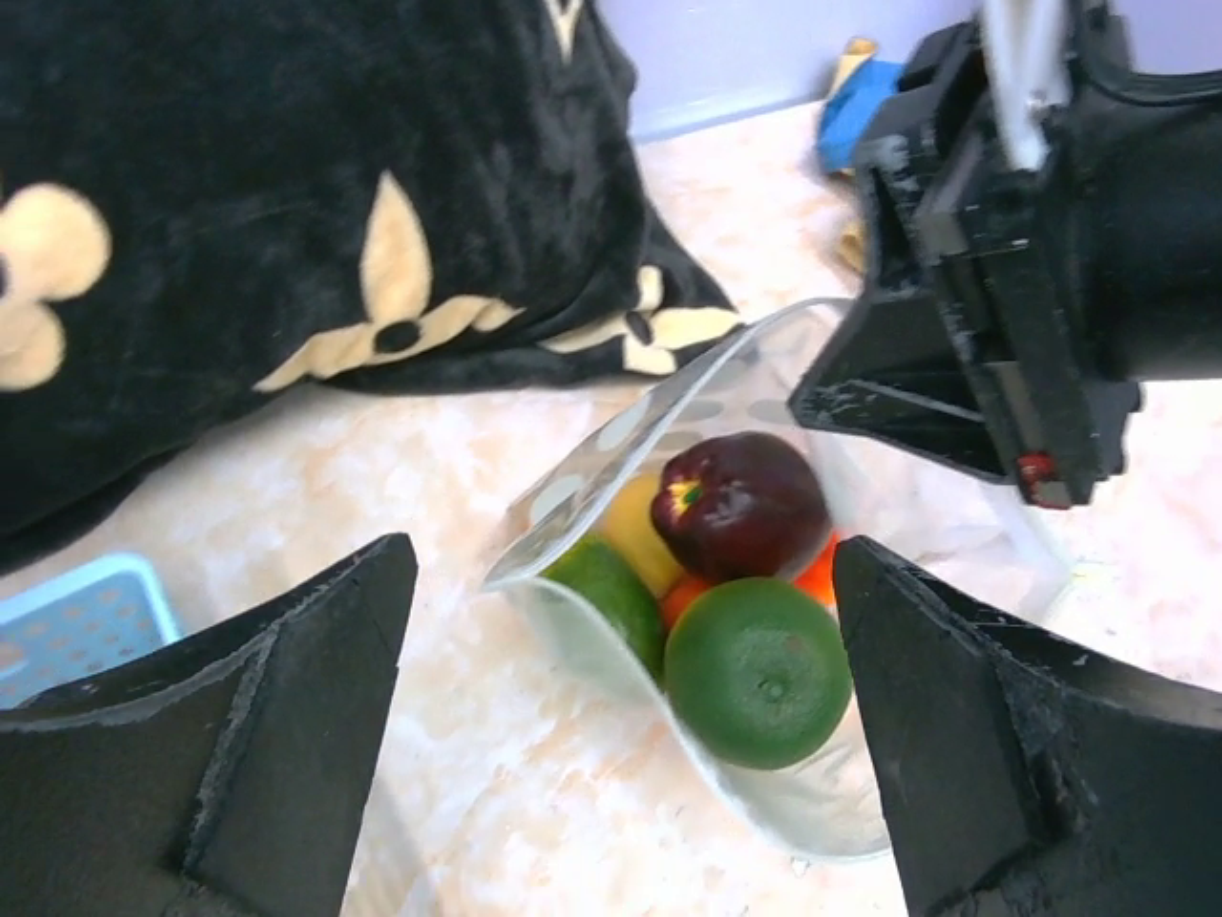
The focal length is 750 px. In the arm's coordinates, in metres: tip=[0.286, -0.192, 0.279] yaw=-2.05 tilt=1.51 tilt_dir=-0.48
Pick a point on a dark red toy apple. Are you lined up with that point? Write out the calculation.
Dark red toy apple: pixel (739, 507)
Where the gripper would land, going straight down: (599, 821)
Offset right in the image ≈ 0.054 m
Offset up in the image ≈ 0.098 m
Image right, in the arm's axes = (cos(yaw), sin(yaw)) = (cos(-2.05), sin(-2.05)) = (-0.461, -0.887)
Image up, in the arm's axes = (-sin(yaw), cos(yaw)) = (0.887, -0.461)
Move = offset right * image right + offset up * image up = 0.054 * (-0.461, -0.887) + 0.098 * (0.887, -0.461) = (0.062, -0.093) m
Target = tip + move = (0.286, -0.192) + (0.062, -0.093) = (0.348, -0.285) m
Length of the move = sqrt(0.062^2 + (-0.093)^2) = 0.112 m
Lined up (within 0.02 m)? 0.112 >= 0.02, so no
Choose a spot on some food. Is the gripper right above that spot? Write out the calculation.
Food: pixel (757, 660)
Where the gripper would land, going straight down: (599, 821)
Offset right in the image ≈ 0.058 m
Offset up in the image ≈ 0.037 m
Image right, in the arm's axes = (cos(yaw), sin(yaw)) = (cos(-2.05), sin(-2.05)) = (-0.461, -0.887)
Image up, in the arm's axes = (-sin(yaw), cos(yaw)) = (0.887, -0.461)
Move = offset right * image right + offset up * image up = 0.058 * (-0.461, -0.887) + 0.037 * (0.887, -0.461) = (0.006, -0.069) m
Target = tip + move = (0.286, -0.192) + (0.006, -0.069) = (0.292, -0.261) m
Length of the move = sqrt(0.006^2 + (-0.069)^2) = 0.069 m
Lined up (within 0.02 m)? 0.069 >= 0.02, so no
